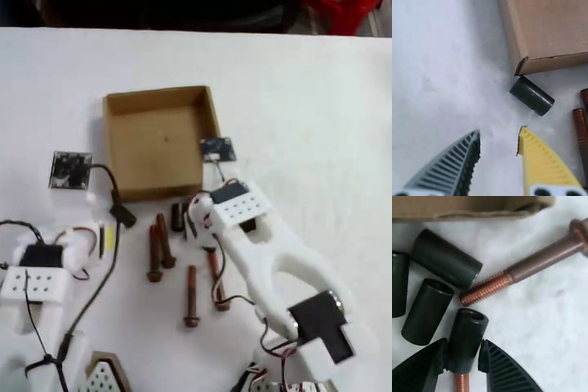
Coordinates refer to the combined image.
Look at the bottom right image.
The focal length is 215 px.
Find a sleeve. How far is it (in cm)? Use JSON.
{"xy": [469, 326], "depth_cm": 11.2}
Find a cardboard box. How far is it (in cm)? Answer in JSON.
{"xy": [421, 208], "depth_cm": 10.8}
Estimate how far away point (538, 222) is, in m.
0.11
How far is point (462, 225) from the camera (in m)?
0.11
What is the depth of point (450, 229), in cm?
11.5
